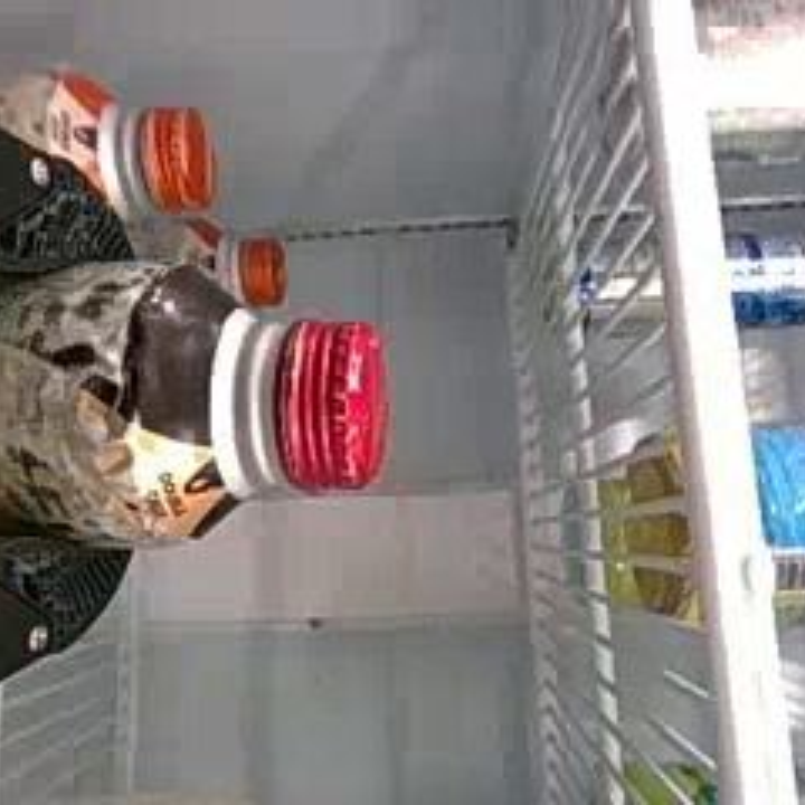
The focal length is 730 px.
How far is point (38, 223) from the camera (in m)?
0.15
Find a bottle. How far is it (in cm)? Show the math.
Pixel: (82, 404)
Opposite edges: (77, 270), (77, 538)
Span in pixels = 538 - 270 = 268 px
True span ≈ 5.7 cm
Distance = focal length * true span / span in pixels = 730 * 5.7 / 268 = 15.5 cm
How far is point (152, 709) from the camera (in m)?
0.50
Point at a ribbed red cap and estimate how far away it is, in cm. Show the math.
Pixel: (333, 397)
Opposite edges: (333, 323), (333, 488)
Span in pixels = 488 - 323 = 165 px
True span ≈ 3.5 cm
Distance = focal length * true span / span in pixels = 730 * 3.5 / 165 = 15.5 cm
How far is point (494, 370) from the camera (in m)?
0.52
